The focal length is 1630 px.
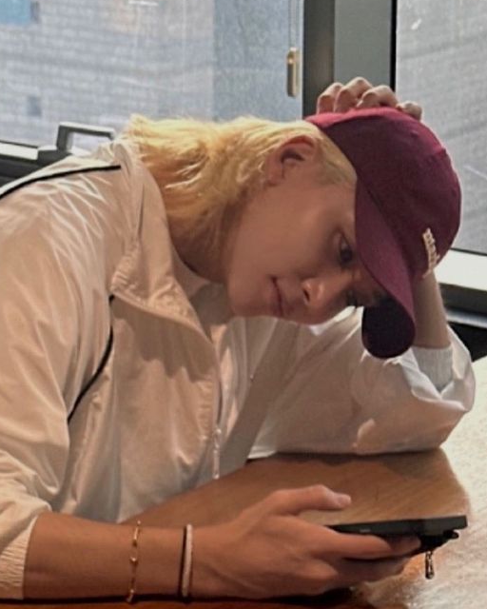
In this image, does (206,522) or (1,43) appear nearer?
(206,522)

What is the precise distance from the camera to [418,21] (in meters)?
2.74

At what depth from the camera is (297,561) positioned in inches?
55.6

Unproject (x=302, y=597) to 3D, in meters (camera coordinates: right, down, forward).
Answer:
(0.05, 0.26, 1.44)

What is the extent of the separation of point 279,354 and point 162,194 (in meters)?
0.33

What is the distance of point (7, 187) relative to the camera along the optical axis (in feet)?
5.27

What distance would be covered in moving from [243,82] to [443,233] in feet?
4.35

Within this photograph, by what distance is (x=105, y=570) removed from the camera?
1.40 meters

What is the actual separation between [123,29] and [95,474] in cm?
161

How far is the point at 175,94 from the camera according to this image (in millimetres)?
3033

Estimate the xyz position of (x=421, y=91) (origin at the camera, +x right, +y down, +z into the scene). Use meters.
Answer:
(0.30, -0.36, 2.76)

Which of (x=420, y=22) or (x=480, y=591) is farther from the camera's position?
(x=420, y=22)

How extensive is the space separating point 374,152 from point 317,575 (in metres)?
0.44

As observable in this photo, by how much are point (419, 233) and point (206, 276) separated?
232mm

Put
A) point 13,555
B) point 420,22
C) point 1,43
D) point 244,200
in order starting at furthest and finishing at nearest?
point 1,43 > point 420,22 > point 244,200 > point 13,555

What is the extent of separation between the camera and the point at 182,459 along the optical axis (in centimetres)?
170

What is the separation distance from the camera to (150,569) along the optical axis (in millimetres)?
1415

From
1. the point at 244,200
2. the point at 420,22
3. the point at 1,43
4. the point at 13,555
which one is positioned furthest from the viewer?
the point at 1,43

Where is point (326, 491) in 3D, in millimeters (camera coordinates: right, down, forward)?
(72, 162, 1412)

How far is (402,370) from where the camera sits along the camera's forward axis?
1869 mm

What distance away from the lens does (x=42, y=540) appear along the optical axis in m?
1.39

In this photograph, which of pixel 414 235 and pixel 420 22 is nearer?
pixel 414 235

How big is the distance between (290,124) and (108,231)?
0.22 m
